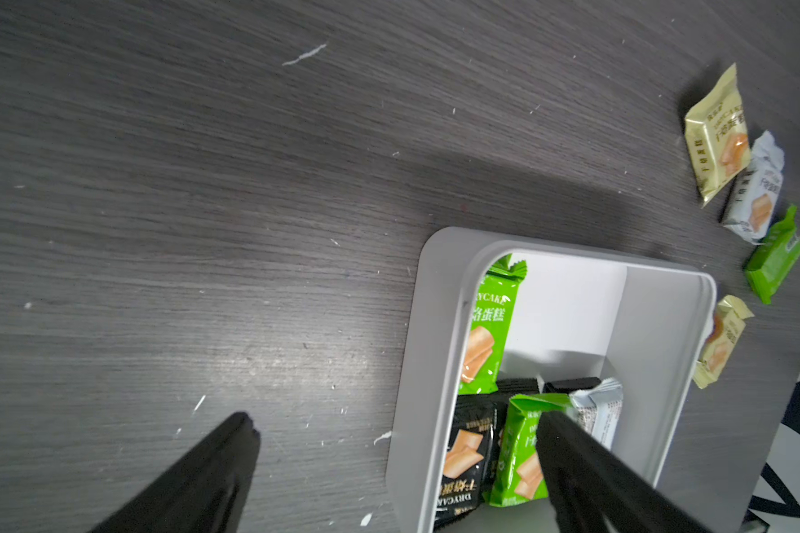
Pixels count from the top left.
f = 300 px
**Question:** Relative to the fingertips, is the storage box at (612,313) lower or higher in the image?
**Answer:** The storage box at (612,313) is higher in the image.

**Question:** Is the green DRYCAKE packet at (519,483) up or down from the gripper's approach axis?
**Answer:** For pointing at the green DRYCAKE packet at (519,483), the required vertical shift in the gripper frame is down.

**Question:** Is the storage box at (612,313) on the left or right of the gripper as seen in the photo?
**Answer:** With respect to the fingers, the storage box at (612,313) is located on the right.

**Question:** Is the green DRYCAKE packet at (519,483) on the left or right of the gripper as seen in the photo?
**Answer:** With respect to the fingers, the green DRYCAKE packet at (519,483) is located on the right.

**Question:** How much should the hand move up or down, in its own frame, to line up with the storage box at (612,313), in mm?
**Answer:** The up/down move of the end effector in its own frame that lines it up with the storage box at (612,313) is 58 mm down.

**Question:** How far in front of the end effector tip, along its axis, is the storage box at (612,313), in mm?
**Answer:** The forward offset of the storage box at (612,313) from the gripper's fingertips along the tool axis is 140 mm.

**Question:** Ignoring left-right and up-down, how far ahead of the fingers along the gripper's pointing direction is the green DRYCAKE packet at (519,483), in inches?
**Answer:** The forward distance from the fingertips along the gripper's pointing direction to the green DRYCAKE packet at (519,483) is 2 in.

